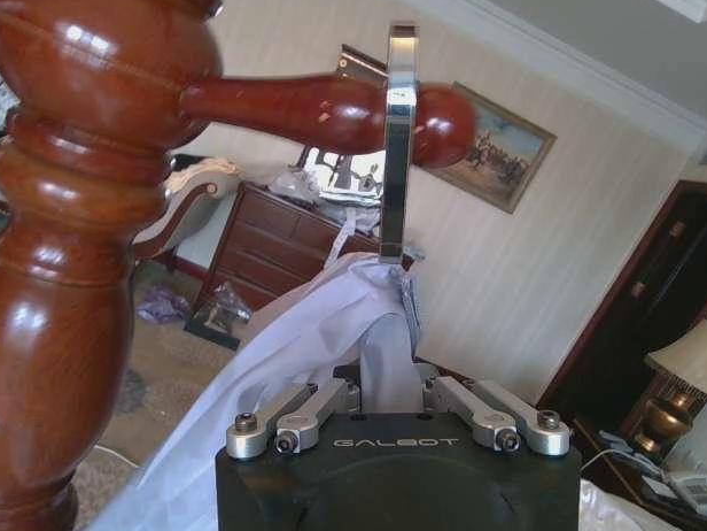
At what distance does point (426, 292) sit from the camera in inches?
135.81

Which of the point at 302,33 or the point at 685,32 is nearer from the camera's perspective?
the point at 685,32

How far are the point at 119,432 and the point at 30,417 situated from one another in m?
1.832

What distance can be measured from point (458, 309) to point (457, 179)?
39.30 inches

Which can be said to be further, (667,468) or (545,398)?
(545,398)

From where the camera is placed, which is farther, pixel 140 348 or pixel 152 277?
pixel 152 277

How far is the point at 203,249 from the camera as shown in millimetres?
3365

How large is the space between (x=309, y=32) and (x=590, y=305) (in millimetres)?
2875

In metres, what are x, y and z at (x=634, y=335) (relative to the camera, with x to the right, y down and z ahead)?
(2.121, 0.525, 3.369)

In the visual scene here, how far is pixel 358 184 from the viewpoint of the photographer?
3.192 m

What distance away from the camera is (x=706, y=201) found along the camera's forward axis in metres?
3.004

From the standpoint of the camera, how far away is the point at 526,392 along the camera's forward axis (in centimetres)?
367.4

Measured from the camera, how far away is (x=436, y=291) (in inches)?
136.66

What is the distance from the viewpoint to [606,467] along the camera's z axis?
2039 millimetres

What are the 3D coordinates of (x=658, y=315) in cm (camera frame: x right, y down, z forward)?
(222.0, 36.4, 324.4)

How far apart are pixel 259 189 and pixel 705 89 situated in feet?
9.039

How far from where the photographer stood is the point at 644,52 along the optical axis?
2.594 m

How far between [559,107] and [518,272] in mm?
1209

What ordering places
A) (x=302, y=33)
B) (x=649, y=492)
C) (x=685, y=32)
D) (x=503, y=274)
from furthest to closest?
(x=503, y=274)
(x=302, y=33)
(x=685, y=32)
(x=649, y=492)

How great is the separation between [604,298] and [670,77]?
157.3 centimetres

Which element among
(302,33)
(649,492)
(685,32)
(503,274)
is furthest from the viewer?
(503,274)

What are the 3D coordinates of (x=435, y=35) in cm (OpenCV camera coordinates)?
(54.7, -153.1, 300.5)

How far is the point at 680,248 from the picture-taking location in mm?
3214
